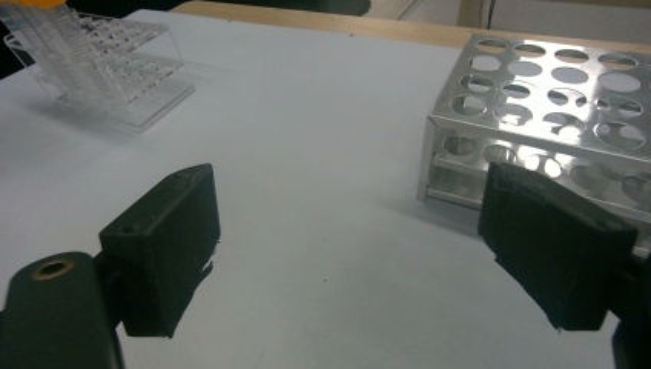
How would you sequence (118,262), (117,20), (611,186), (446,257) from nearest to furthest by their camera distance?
(118,262) → (611,186) → (446,257) → (117,20)

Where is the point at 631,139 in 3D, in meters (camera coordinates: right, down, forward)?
(0.143, -0.021, 0.155)

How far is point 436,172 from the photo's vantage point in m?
0.23

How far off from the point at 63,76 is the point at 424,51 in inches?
14.97

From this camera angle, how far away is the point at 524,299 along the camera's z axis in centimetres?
18.3

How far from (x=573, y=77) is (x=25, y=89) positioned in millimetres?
568

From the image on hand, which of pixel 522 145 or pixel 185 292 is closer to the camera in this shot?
pixel 185 292

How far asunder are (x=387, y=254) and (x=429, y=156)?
66 millimetres

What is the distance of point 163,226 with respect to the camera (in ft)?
0.23

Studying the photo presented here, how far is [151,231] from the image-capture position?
6.6 cm

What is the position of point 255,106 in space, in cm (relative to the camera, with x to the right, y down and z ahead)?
(-7.0, -7.8, 33.7)

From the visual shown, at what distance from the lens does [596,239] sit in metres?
0.07

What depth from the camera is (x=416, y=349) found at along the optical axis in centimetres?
17.1

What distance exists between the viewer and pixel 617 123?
0.16m

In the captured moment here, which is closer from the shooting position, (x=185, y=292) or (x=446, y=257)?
(x=185, y=292)

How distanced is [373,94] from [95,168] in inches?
10.46

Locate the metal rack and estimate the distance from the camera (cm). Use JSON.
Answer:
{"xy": [538, 116], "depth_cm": 17.2}

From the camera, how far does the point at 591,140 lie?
0.16 meters
